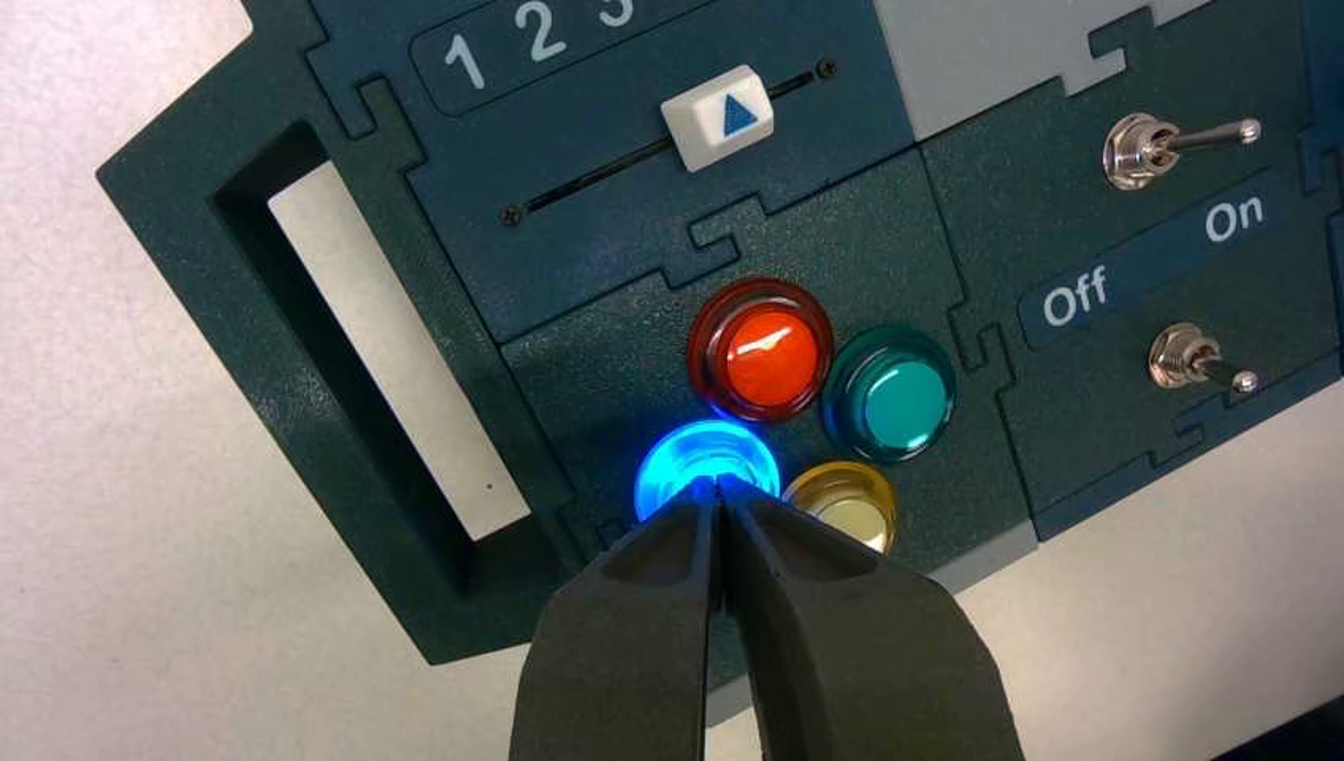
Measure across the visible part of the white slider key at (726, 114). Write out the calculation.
Physical size: about 1.9 cm
Endpoints: (674, 140), (767, 94)
Size in pixels = sqrt((767 - 674)^2 + (140 - 94)^2) = 104 px
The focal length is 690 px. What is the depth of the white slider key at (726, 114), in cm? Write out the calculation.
Distance from the camera = focal length * physical size / size in pixels = 690 * 1.9 / 104 = 12.6 cm
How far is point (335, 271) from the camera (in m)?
0.210
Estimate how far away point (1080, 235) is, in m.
0.160
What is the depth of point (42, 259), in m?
0.194
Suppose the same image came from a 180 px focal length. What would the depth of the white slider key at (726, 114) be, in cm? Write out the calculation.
Distance from the camera = focal length * physical size / size in pixels = 180 * 1.9 / 104 = 3.3 cm
